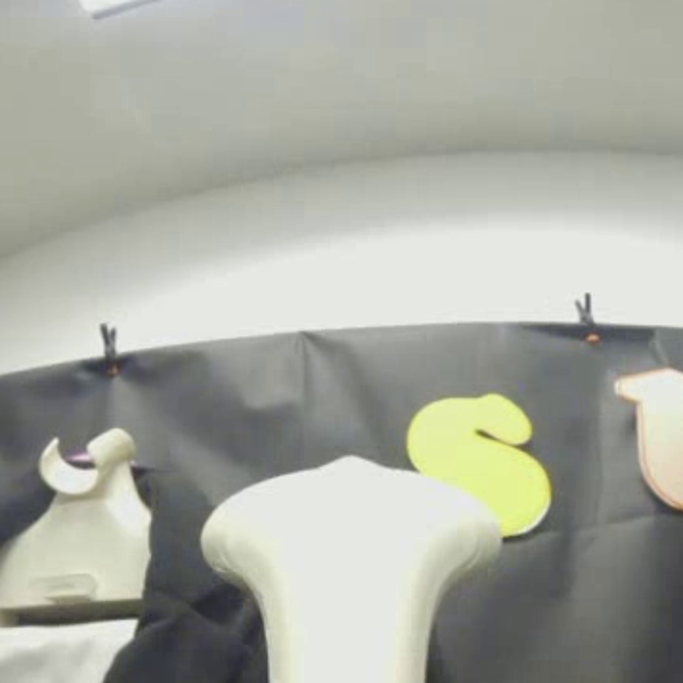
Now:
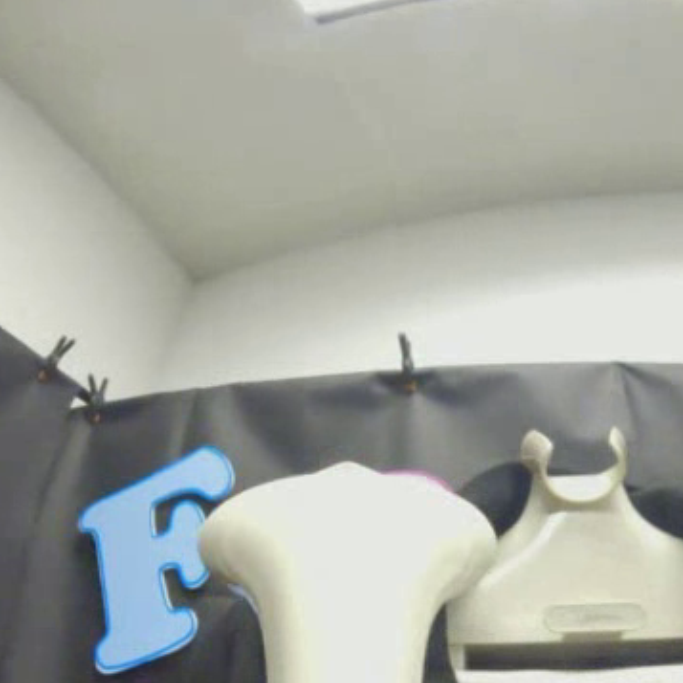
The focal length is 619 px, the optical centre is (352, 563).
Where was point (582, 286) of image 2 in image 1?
[308, 254]
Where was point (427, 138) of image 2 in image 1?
[184, 118]
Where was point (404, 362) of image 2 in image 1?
[106, 349]
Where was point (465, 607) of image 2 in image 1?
out of view
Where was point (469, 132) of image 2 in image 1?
[225, 110]
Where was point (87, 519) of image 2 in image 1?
out of view
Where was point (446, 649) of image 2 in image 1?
out of view
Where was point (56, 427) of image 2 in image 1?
out of view
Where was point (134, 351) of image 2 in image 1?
out of view
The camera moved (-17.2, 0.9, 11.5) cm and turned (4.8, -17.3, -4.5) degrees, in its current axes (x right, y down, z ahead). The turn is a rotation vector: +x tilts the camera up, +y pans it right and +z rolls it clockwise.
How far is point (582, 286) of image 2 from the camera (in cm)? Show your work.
Match in image 1: (308, 254)
Lens distortion: too large to triangulate
Depth by eye ≈ 121.7 cm
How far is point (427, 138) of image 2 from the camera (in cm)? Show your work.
Match in image 1: (184, 118)
Lens distortion: too large to triangulate
Depth by eye ≈ 132.1 cm
